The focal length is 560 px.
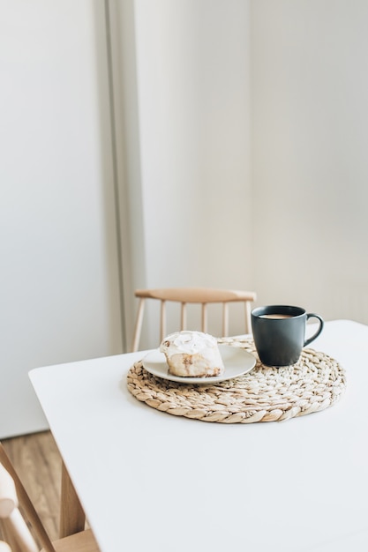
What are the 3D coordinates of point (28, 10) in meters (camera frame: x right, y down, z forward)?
(-0.60, -1.03, 2.16)

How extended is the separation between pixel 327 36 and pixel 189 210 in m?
0.86

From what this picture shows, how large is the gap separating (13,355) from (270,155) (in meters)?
1.37

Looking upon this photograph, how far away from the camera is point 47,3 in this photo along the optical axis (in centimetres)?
218

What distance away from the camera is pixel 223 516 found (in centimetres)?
62

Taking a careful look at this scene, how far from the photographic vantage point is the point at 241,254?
252cm

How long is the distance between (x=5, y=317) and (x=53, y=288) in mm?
224

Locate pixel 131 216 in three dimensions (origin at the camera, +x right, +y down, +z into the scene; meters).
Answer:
(-0.23, -0.26, 2.43)

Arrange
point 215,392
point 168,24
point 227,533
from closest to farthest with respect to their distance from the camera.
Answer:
point 227,533 → point 215,392 → point 168,24

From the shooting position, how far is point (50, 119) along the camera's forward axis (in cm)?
225

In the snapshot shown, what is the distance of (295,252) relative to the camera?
2229 millimetres

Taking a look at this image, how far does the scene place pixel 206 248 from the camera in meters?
2.46

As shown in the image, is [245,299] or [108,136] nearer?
[245,299]

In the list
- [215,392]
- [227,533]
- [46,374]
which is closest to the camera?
[227,533]

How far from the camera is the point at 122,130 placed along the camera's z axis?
94.5 inches

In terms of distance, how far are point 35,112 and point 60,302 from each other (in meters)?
0.78

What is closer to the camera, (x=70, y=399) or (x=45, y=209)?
(x=70, y=399)

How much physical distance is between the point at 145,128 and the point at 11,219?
656mm

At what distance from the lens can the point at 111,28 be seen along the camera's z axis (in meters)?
2.30

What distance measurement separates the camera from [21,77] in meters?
2.18

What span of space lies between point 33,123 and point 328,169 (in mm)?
1171

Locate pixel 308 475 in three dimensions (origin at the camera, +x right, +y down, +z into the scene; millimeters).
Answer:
(155, 250, 694)

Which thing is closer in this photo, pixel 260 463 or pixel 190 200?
pixel 260 463
